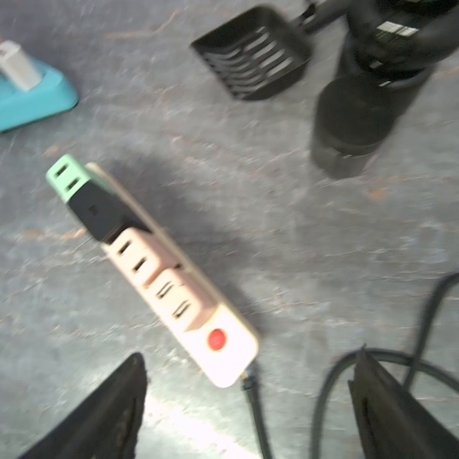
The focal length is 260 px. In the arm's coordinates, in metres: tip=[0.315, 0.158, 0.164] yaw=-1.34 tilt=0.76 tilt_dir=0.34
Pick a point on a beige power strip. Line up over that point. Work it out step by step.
Beige power strip: pixel (196, 311)
Going straight down, the gripper lands at: (264, 333)
Gap right in the picture ~ -0.045 m
Gap up in the picture ~ 0.019 m
Picture right, in the arm's axes = (cos(yaw), sin(yaw)) = (cos(-1.34), sin(-1.34)) = (0.229, -0.973)
Picture up, in the arm's axes = (-sin(yaw), cos(yaw)) = (0.973, 0.229)
Move = gap right * picture right + gap up * picture up = -0.045 * (0.229, -0.973) + 0.019 * (0.973, 0.229) = (0.008, 0.048) m
Target = tip + move = (0.315, 0.158) + (0.008, 0.048) = (0.323, 0.206) m
Length of the move = sqrt(0.008**2 + 0.048**2) = 0.049 m
Already lined up (within 0.02 m)? 0.049 >= 0.02, so no
